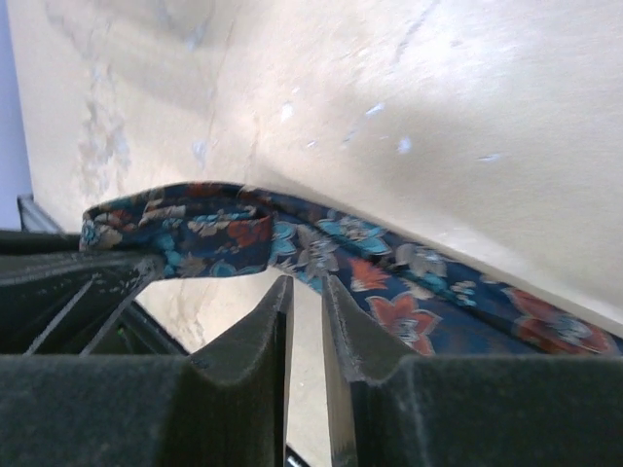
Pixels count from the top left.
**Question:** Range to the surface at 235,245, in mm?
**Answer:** 216 millimeters.

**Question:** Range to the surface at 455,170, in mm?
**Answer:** 173 millimeters.

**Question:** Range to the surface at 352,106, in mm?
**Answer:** 197 millimeters.

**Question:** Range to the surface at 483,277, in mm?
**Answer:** 172 millimeters.

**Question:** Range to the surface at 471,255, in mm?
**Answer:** 177 millimeters.

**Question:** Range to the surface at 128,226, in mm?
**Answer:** 194 millimeters.

